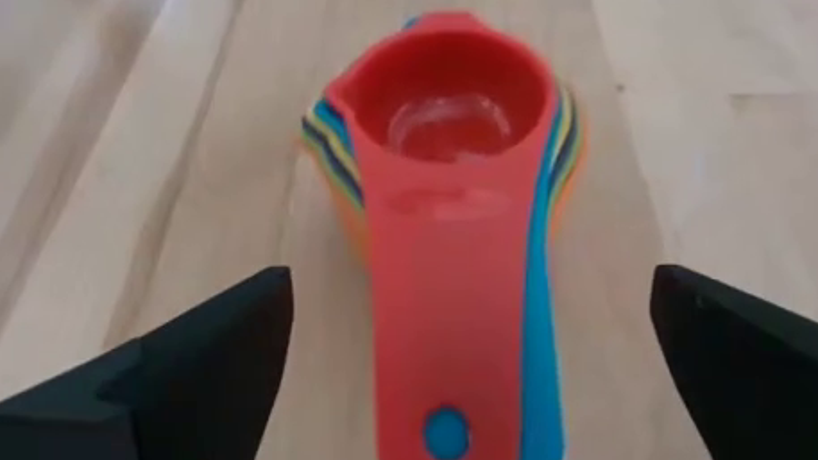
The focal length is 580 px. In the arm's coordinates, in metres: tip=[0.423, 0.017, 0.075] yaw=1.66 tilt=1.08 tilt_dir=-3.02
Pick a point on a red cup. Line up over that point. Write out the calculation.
Red cup: pixel (457, 115)
Spot straight below the gripper: (469, 332)
Error right in the image ≈ 0.000 m
Error up in the image ≈ 0.082 m
Image right, in the arm's axes = (cos(yaw), sin(yaw)) = (cos(1.66), sin(1.66)) = (-0.089, 0.996)
Image up, in the arm's axes = (-sin(yaw), cos(yaw)) = (-0.996, -0.089)
Move = error right · image right + error up · image up = 0.000 · (-0.089, 0.996) + 0.082 · (-0.996, -0.089) = (-0.082, -0.007) m
New position = tip + move = (0.423, 0.017) + (-0.082, -0.007) = (0.341, 0.010) m
Distance to move = √((-0.082)² + (-0.007)²) = 0.082 m
Lined up before moving (within 0.02 m)? 0.082 ≥ 0.02, so no
